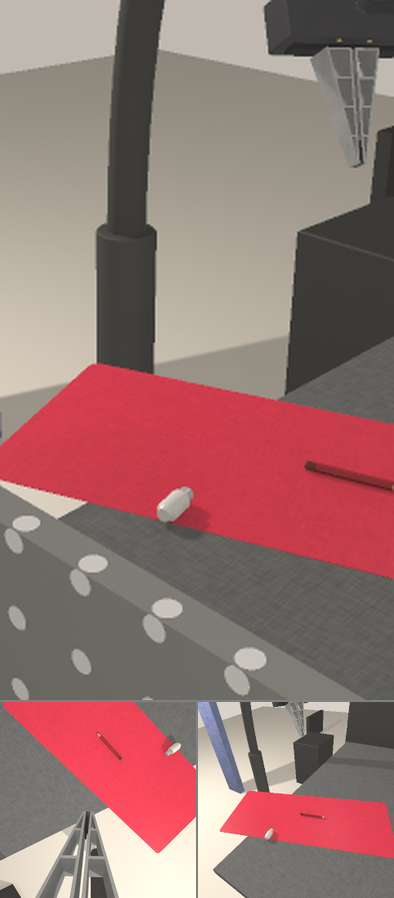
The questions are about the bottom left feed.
**Question:** The plug at pixel (173, 748) to the pencil at pixel (109, 747), how far?
A. 18 centimetres
B. 8 centimetres
**Answer:** A.

**Question:** Distance of the plug at pixel (173, 748) from the lens?
A. 40 centimetres
B. 72 centimetres
C. 235 centimetres
D. 130 centimetres
**Answer:** A.

**Question:** The spot at pixel (147, 861) and the pencil at pixel (109, 747): which of them is farther from the lens?
A. the pencil at pixel (109, 747)
B. the spot at pixel (147, 861)
**Answer:** B.

**Question:** depth from camera for the spot at pixel (12, 745)
A. 39 centimetres
B. 8 centimetres
C. 14 centimetres
D. 23 centimetres
**Answer:** A.

**Question:** what is distance of the spot at pixel (178, 810) to the camera
A. 25 centimetres
B. 44 centimetres
**Answer:** B.

**Question:** Need depth of the spot at pixel (118, 879) from the camera.
A. 236 centimetres
B. 442 centimetres
C. 126 centimetres
**Answer:** C.

**Question:** Estimate the camera's range to the spot at pixel (150, 773).
A. 42 centimetres
B. 25 centimetres
**Answer:** A.

